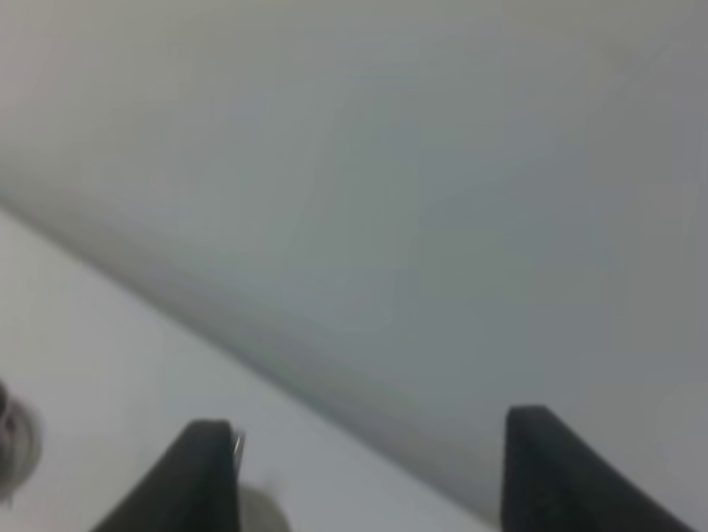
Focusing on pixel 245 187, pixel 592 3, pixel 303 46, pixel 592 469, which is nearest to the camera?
pixel 592 469

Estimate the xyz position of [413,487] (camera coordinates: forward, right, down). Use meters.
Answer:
(0.598, 0.044, 0.163)

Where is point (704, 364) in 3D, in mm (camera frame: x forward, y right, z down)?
(498, 213, 59)

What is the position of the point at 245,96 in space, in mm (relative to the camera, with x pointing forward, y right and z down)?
(570, -78, -121)

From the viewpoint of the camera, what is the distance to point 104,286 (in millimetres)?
670

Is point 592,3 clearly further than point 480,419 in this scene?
No

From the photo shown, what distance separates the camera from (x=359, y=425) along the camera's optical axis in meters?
0.653

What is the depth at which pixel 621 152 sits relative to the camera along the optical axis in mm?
466

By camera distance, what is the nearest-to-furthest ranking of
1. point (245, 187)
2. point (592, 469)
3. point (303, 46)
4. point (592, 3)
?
1. point (592, 469)
2. point (592, 3)
3. point (303, 46)
4. point (245, 187)

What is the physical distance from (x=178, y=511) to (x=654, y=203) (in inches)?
16.48

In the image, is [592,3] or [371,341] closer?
[592,3]

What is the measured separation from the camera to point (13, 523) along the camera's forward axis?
0.479 meters

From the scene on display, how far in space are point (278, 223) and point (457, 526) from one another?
0.256 meters

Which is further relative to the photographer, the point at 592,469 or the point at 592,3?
the point at 592,3

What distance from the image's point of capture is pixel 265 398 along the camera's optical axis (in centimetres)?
62.3

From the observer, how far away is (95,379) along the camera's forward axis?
1.923 ft

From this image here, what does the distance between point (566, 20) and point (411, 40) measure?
95 millimetres

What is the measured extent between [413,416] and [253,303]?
157 mm

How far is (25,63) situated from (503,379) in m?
0.455

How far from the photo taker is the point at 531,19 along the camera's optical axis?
45.6 centimetres

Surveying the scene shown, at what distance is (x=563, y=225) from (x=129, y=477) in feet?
1.435

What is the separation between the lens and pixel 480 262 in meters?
0.540

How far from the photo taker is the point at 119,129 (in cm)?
63.9
